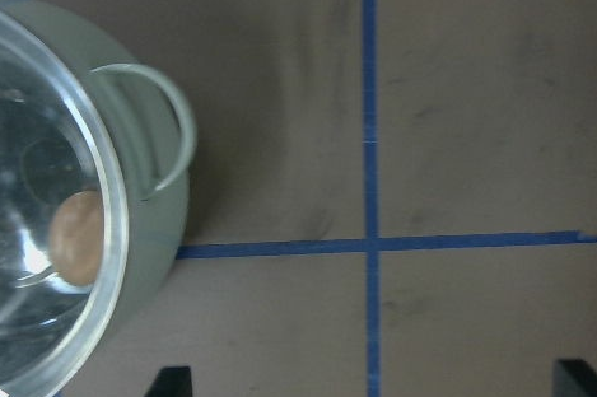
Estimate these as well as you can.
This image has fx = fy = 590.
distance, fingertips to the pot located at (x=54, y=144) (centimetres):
30.4
